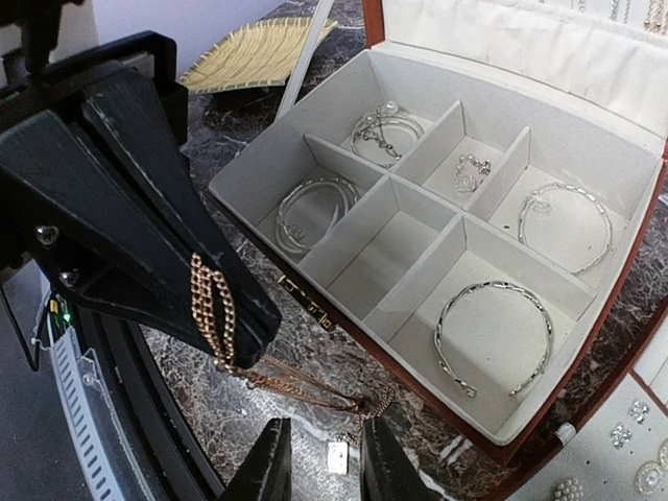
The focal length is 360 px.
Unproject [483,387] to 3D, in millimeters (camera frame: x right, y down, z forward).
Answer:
(81, 70, 161)

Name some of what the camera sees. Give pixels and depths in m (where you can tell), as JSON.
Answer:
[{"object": "small pale pendant", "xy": [337, 456], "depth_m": 0.173}, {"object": "chain", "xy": [214, 308]}]

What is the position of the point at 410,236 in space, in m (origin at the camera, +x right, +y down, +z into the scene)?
(0.055, -0.009, 0.226)

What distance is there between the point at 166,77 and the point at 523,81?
19.9cm

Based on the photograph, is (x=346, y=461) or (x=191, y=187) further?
(x=346, y=461)

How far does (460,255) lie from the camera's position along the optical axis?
20.2 cm

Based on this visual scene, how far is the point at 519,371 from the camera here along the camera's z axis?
15.8 centimetres

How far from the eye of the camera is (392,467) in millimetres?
65

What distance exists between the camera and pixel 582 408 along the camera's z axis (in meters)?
0.134

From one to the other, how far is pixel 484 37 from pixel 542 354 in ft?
0.642

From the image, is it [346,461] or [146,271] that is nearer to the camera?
[146,271]

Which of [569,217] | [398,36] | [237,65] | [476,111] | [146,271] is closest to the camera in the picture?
[146,271]

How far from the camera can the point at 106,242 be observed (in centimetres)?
6.5

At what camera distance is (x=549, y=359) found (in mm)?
154

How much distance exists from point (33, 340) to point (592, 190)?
54.6 centimetres

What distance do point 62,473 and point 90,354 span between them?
12.2cm

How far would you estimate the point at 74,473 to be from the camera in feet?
0.715

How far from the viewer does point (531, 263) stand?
16.0cm
